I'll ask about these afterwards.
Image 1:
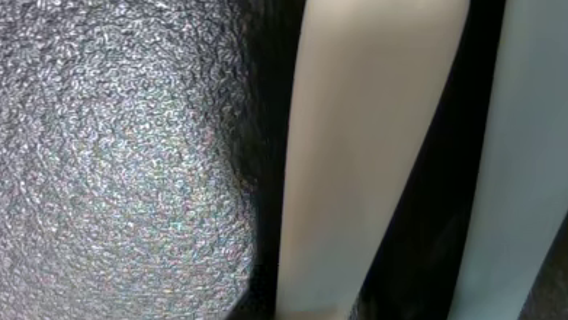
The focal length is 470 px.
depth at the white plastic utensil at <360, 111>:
6.7 centimetres
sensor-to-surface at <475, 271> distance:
8.1 centimetres
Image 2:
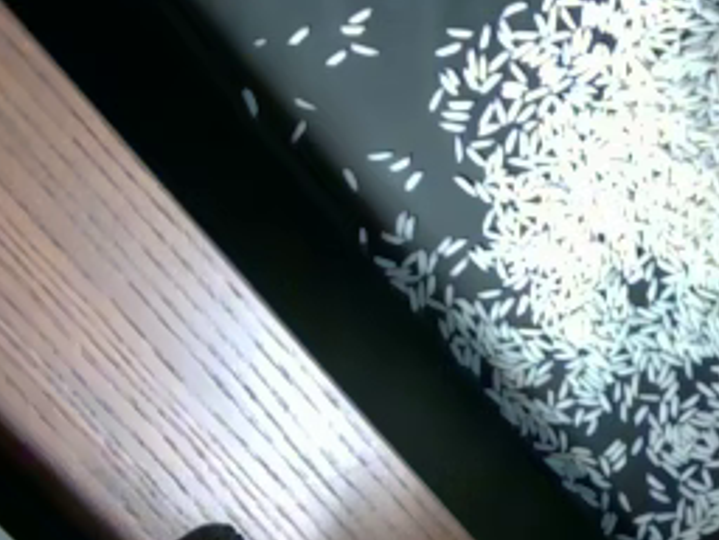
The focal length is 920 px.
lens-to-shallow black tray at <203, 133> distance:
23.4 centimetres
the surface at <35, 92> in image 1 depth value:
7.6 centimetres
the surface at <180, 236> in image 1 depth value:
8.7 centimetres
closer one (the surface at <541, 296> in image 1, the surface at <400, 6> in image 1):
The surface at <400, 6> in image 1
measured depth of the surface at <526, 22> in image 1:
6.1 centimetres
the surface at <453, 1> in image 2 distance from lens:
22.0 centimetres
